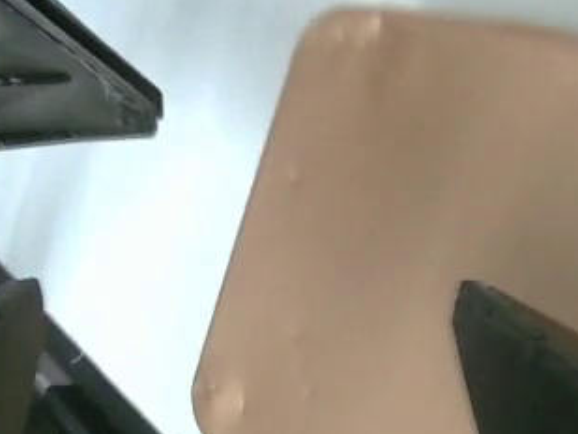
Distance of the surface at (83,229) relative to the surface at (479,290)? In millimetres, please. 401 mm
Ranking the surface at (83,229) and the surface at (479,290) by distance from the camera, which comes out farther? the surface at (83,229)
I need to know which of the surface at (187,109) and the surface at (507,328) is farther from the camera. the surface at (187,109)
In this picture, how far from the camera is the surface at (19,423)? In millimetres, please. 133 mm
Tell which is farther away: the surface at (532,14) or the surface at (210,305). the surface at (210,305)
